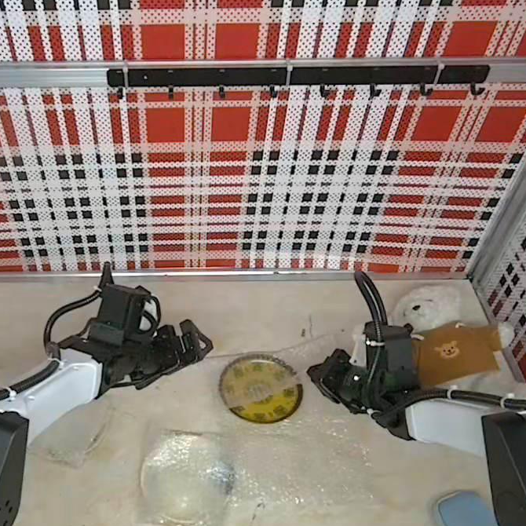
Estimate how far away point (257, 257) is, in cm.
127.3
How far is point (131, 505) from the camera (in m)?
0.912
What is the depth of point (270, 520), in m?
0.899
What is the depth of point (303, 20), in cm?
87.0
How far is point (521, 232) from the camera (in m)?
1.124
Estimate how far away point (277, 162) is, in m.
1.077
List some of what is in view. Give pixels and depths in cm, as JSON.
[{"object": "black hook rail", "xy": [323, 78], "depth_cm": 90.4}]
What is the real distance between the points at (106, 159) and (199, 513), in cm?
65.0
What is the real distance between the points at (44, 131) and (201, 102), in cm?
28.1
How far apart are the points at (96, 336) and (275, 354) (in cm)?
42.2
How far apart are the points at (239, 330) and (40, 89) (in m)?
0.560
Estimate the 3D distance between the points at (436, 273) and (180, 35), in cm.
75.7
